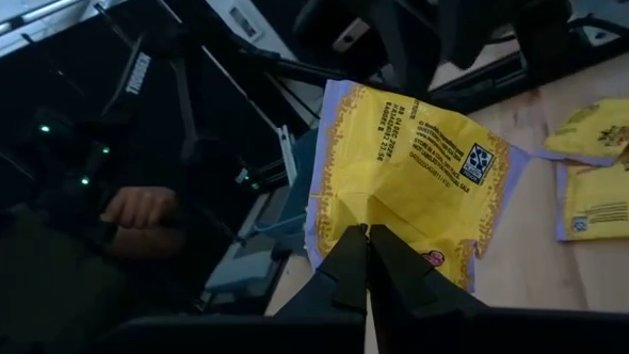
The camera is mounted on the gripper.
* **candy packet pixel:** (409, 186)
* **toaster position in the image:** not visible
